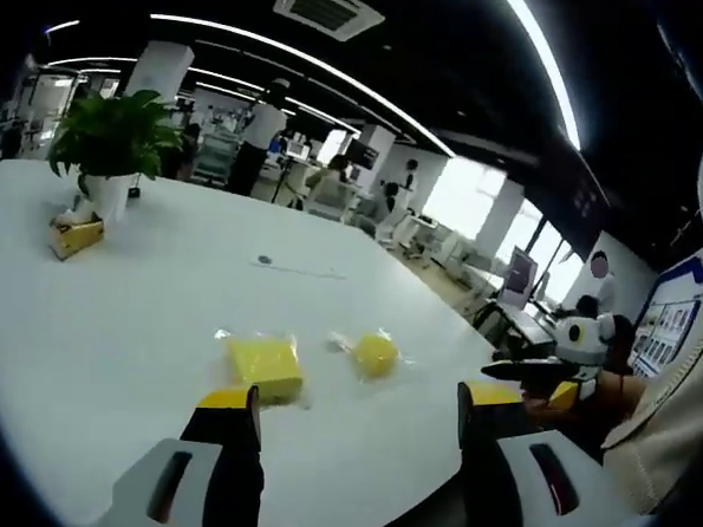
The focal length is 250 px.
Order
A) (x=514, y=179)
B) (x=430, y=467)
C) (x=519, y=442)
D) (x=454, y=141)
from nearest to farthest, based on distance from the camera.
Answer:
(x=519, y=442)
(x=430, y=467)
(x=514, y=179)
(x=454, y=141)

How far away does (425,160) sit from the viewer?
605.1cm

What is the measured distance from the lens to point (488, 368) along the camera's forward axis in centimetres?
28.4

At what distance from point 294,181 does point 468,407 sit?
251.66 inches

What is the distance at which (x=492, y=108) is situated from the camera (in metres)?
2.712

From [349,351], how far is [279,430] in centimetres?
21.9

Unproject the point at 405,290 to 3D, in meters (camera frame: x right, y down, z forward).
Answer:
(0.192, 0.094, 0.867)

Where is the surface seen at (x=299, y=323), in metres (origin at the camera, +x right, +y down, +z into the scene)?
(-0.098, 0.111, 0.453)

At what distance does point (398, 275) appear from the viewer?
0.982 metres

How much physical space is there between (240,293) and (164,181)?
75.8 cm

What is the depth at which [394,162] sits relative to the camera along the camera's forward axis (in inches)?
266.58

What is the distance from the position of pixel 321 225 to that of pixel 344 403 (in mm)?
924

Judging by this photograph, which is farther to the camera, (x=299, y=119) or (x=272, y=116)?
(x=299, y=119)

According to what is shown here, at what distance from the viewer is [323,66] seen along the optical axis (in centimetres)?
328.1

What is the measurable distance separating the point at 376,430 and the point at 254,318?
27.0 cm

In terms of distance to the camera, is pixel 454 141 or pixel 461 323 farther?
pixel 454 141

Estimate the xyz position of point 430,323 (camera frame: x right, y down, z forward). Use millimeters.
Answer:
(235, 177, 703)

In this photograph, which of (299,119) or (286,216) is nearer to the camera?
(286,216)

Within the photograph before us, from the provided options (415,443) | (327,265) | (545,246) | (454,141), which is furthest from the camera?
(454,141)

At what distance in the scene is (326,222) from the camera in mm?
1247

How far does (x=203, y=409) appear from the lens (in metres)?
0.075

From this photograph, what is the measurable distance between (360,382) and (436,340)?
322mm

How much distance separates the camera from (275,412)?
0.862 ft
